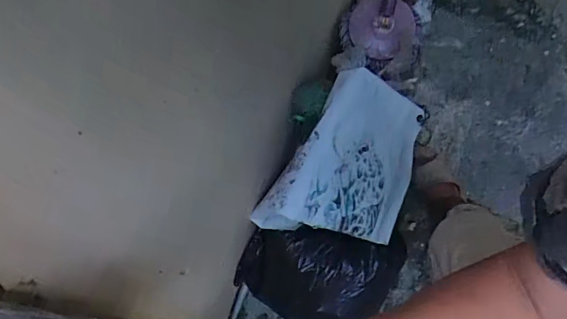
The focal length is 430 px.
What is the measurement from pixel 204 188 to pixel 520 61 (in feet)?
3.215

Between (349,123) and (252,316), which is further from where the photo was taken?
(252,316)

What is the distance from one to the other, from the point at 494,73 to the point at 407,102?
1.672 ft

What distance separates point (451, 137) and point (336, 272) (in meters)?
0.574

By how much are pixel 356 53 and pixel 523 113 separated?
1.816 feet

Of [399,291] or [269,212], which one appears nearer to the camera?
[269,212]

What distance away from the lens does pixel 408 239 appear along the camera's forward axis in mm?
1159

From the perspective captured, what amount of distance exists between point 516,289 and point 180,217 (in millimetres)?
900

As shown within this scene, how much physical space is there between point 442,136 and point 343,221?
0.529 metres

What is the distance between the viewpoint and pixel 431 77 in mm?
1230

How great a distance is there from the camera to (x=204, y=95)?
844mm

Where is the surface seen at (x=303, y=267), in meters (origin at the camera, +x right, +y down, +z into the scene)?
(0.040, 0.223, 0.895)

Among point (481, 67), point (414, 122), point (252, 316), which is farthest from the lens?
point (481, 67)

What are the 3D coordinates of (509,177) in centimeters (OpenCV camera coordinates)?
(60.2, 4.9, 115.7)

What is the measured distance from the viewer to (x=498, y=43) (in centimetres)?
129.3

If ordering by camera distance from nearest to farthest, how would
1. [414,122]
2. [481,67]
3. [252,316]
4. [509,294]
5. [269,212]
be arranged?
[509,294], [269,212], [414,122], [252,316], [481,67]

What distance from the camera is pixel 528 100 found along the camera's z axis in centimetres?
123.3

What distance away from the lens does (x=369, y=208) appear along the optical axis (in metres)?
0.886

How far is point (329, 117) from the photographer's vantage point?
856mm

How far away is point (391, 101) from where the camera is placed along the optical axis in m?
0.913

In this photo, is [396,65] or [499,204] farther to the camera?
[499,204]

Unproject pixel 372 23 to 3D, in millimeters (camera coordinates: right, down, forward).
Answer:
(208, -318, 1015)

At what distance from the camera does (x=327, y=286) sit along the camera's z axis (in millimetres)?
897
